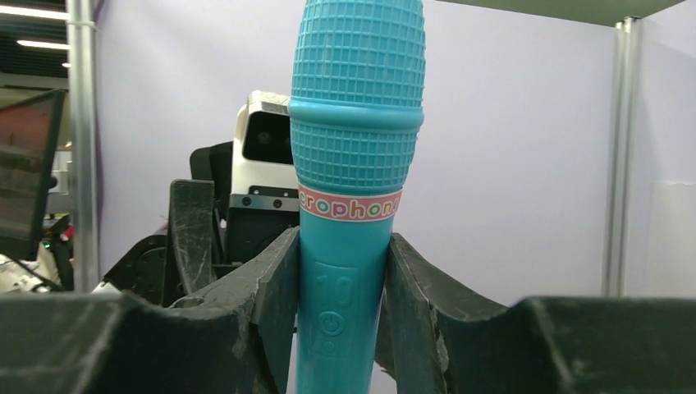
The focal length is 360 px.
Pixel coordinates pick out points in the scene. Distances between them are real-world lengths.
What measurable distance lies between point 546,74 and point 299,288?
2.512 ft

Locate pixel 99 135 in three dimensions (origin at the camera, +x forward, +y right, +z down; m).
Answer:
(0.557, -0.397, -0.099)

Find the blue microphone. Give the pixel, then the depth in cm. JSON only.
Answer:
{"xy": [358, 123], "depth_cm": 10.2}

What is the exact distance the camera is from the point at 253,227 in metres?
0.236

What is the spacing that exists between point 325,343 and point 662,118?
0.848 m

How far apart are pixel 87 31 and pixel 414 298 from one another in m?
0.651

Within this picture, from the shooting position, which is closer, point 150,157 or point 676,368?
point 676,368

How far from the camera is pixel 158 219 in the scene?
1.919 feet

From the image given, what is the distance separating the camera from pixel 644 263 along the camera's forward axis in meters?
0.722

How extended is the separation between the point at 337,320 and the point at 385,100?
0.076m

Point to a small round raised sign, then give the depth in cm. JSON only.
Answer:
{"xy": [331, 322], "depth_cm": 12.5}

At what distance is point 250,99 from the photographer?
0.724 feet

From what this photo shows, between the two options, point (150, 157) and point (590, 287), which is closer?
point (150, 157)

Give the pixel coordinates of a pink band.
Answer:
(349,205)

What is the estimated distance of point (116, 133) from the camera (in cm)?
56.2

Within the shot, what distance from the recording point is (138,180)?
1.888ft

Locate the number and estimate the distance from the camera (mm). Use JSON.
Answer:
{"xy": [340, 290], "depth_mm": 122}

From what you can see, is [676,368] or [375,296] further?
[375,296]

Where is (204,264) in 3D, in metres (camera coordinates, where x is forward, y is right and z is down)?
(0.187, -0.077, 0.035)

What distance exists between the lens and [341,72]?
101 millimetres

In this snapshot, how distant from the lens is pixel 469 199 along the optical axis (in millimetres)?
707
